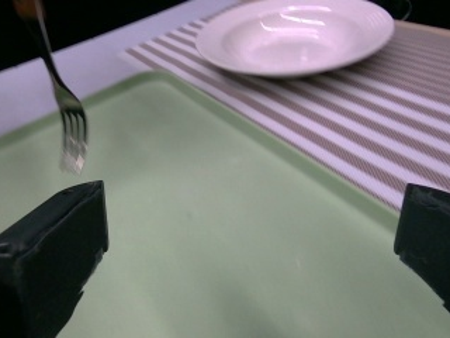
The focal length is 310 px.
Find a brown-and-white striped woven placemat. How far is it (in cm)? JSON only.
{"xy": [404, 119], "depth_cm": 25.6}
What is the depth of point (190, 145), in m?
0.269
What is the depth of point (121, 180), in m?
0.251
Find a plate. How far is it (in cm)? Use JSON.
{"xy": [276, 38], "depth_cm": 38.7}
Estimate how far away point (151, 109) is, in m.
0.321
